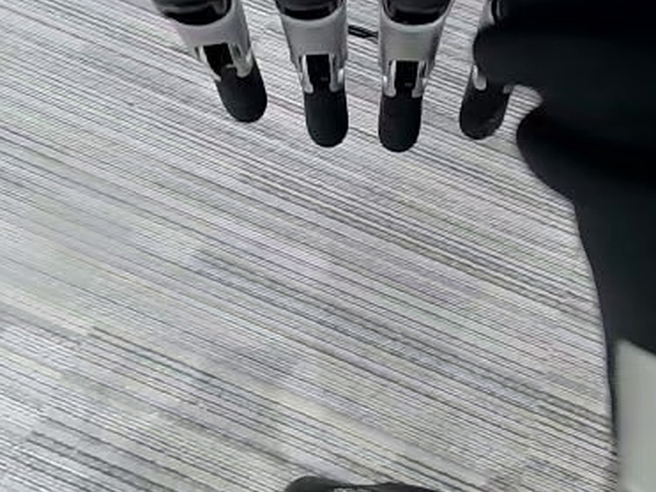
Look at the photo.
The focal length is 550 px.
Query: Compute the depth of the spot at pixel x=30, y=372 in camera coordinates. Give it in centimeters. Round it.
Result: About 57cm.
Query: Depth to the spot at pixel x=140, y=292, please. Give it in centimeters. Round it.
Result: About 59cm.
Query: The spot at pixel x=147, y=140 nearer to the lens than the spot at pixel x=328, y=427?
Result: No.
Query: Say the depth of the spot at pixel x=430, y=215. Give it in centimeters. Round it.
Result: About 61cm.
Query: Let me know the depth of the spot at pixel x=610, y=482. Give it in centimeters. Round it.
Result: About 54cm.
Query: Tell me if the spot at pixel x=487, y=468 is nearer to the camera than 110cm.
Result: Yes.
